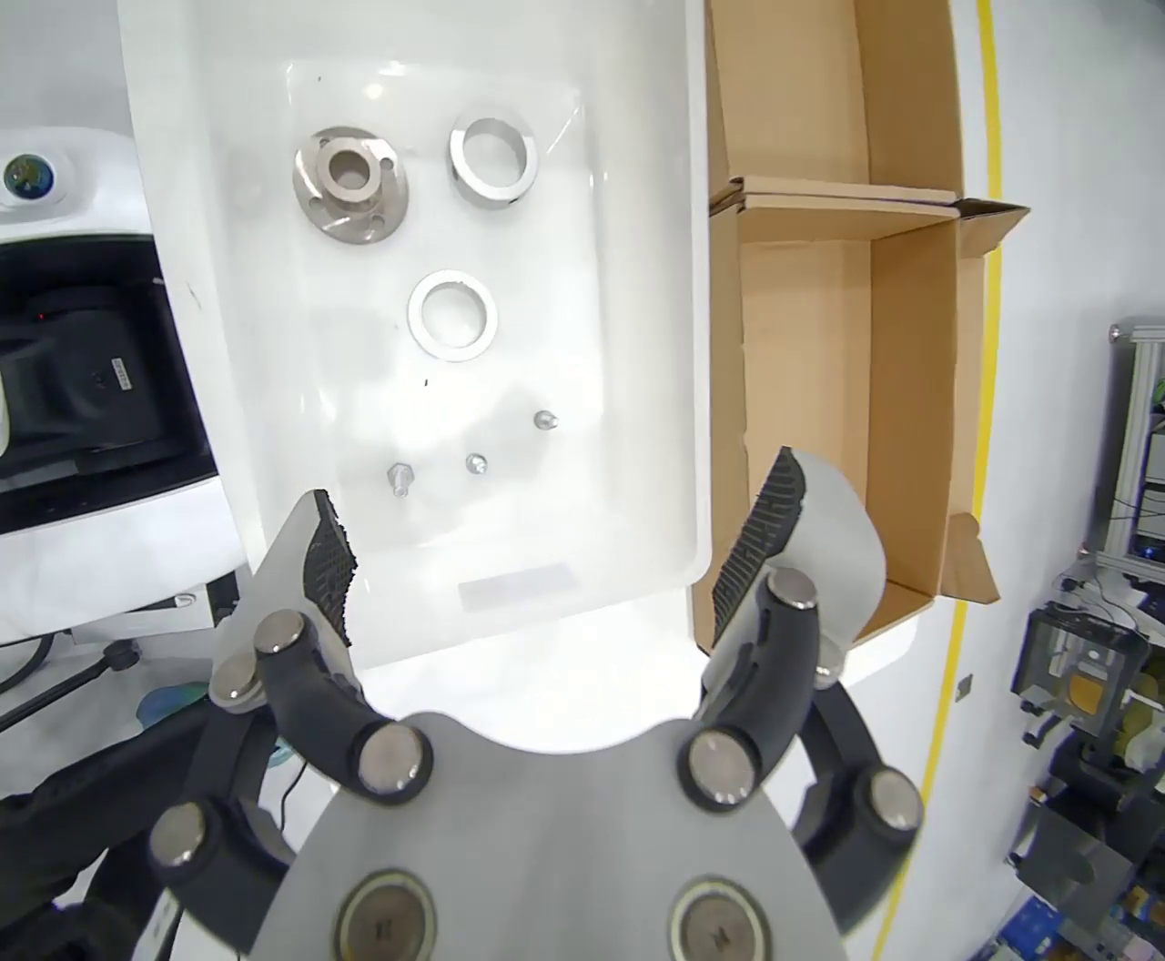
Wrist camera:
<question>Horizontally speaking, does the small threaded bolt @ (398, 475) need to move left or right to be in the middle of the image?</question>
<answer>right</answer>
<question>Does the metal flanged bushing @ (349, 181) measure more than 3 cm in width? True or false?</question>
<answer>True</answer>
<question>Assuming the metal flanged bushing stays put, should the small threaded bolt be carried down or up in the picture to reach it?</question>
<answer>up</answer>
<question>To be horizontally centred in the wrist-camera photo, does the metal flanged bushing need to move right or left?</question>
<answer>right</answer>
